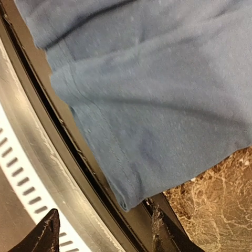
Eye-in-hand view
For the log: distance between the point at (x=85, y=223) and the point at (x=28, y=168)?
a. 7 centimetres b. 1 centimetre c. 3 centimetres d. 2 centimetres
Answer: a. 7 centimetres
In three-dimensional space, how far apart are the point at (x=119, y=209) and the point at (x=237, y=219)?
a. 22 centimetres b. 12 centimetres c. 6 centimetres
Answer: b. 12 centimetres
What is the distance between the camera and the point at (x=28, y=168)?
a. 3 centimetres b. 7 centimetres c. 14 centimetres d. 1 centimetre
Answer: c. 14 centimetres
So how far away from us is the point at (x=237, y=219) in this picture?
a. 26 centimetres b. 14 centimetres
Answer: b. 14 centimetres
Need depth of the point at (x=223, y=239) from the camera.
a. 21 centimetres b. 9 centimetres c. 14 centimetres d. 6 centimetres
Answer: c. 14 centimetres
Compute the depth of the point at (x=90, y=140) in camera coordinates.
a. 25 centimetres b. 14 centimetres c. 7 centimetres
Answer: b. 14 centimetres
So is the point at (x=202, y=136) further from the camera than 20 centimetres, would you say?
a. Yes b. No
Answer: b. No
How far away does the point at (x=119, y=209) sit from the point where this was shot?
a. 14 centimetres b. 26 centimetres c. 47 centimetres d. 8 centimetres
Answer: a. 14 centimetres
